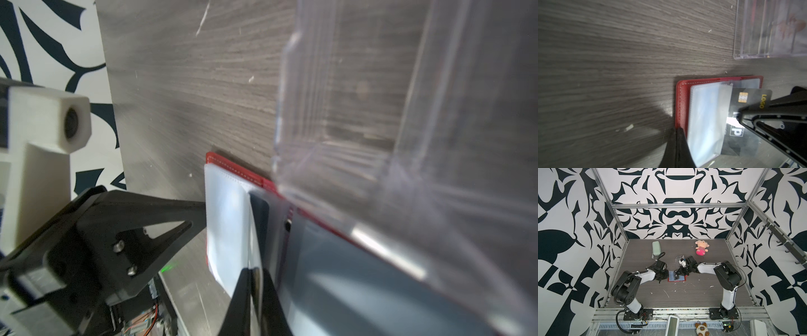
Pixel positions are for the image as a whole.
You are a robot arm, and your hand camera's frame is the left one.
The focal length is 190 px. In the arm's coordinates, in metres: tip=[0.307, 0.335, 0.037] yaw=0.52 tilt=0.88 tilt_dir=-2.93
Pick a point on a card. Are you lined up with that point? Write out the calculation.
Card: at (259, 215)
Spot straight below the gripper: (278, 261)
Gap right in the image ≈ -0.015 m
Gap up in the image ≈ 0.021 m
Image right, in the arm's axes = (cos(yaw), sin(yaw)) = (cos(0.52), sin(0.52)) = (0.868, 0.497)
Image up, in the arm's axes = (-sin(yaw), cos(yaw)) = (-0.497, 0.868)
Move = gap right * image right + gap up * image up = -0.015 * (0.868, 0.497) + 0.021 * (-0.497, 0.868) = (-0.023, 0.011) m
New position = tip + move = (0.307, 0.335) + (-0.023, 0.011) = (0.284, 0.346) m
Distance to move = sqrt((-0.023)^2 + 0.011^2) = 0.025 m
Lined up (within 0.02 m)? 0.025 >= 0.02, so no
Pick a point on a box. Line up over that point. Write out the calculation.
Box: at (406, 116)
Spot straight below the gripper: (278, 261)
Gap right in the image ≈ 0.046 m
Gap up in the image ≈ 0.073 m
Image right, in the arm's axes = (cos(yaw), sin(yaw)) = (cos(0.52), sin(0.52)) = (0.868, 0.497)
Image up, in the arm's axes = (-sin(yaw), cos(yaw)) = (-0.497, 0.868)
Move = gap right * image right + gap up * image up = 0.046 * (0.868, 0.497) + 0.073 * (-0.497, 0.868) = (0.004, 0.086) m
New position = tip + move = (0.307, 0.335) + (0.004, 0.086) = (0.311, 0.421) m
Distance to move = sqrt(0.004^2 + 0.086^2) = 0.086 m
Lined up to begin with (within 0.02 m)? 0.086 >= 0.02, so no
